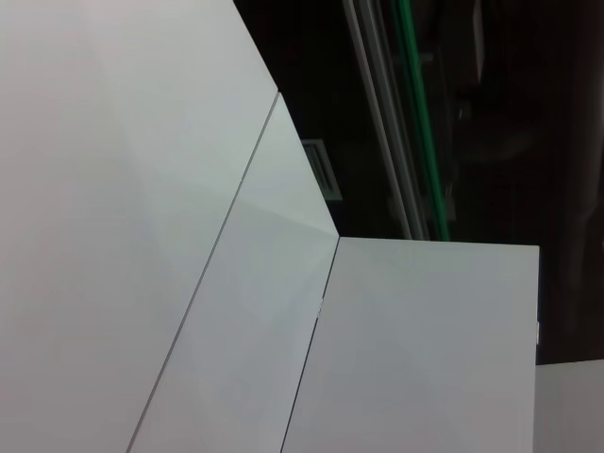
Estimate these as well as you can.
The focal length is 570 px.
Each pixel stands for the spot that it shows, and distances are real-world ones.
Between pixel (351,315) and pixel (200,185), how far is it?
Roughly 0.505m
Checking: how far is pixel (507,360) from my camera right now?
Roughly 1.002m
Has pixel (200,185) got more than 0.5m of space between it and the camera? True or false?
True
distance camera pixel (199,44)
Roughly 0.714m
Which is farther away in this picture, pixel (297,331) or pixel (233,334)?
Pixel (297,331)
